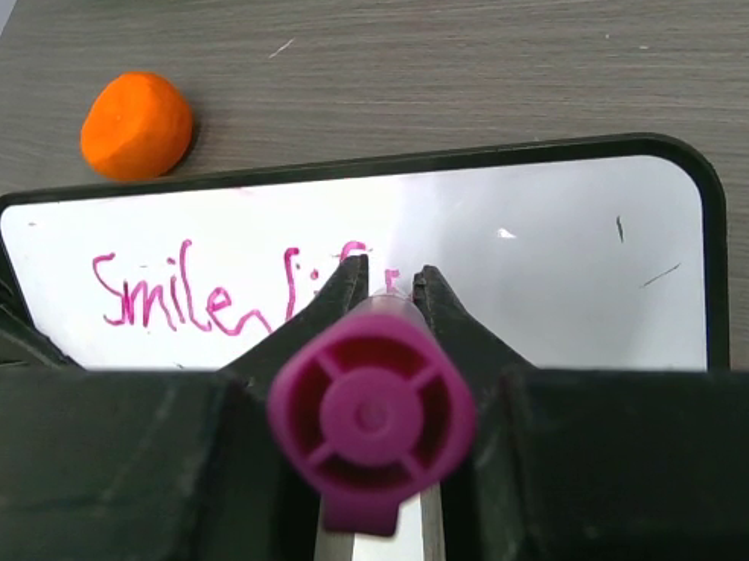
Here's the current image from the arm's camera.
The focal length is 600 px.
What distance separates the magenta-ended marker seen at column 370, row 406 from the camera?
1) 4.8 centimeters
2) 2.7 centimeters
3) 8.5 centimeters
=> 1)
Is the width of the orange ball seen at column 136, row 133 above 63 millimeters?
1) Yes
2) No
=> 1)
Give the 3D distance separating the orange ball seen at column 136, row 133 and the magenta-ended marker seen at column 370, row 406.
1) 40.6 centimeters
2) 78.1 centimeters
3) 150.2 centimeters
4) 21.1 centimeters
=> 1)
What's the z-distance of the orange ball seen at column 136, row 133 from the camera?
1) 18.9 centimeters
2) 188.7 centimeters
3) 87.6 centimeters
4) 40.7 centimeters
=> 4)
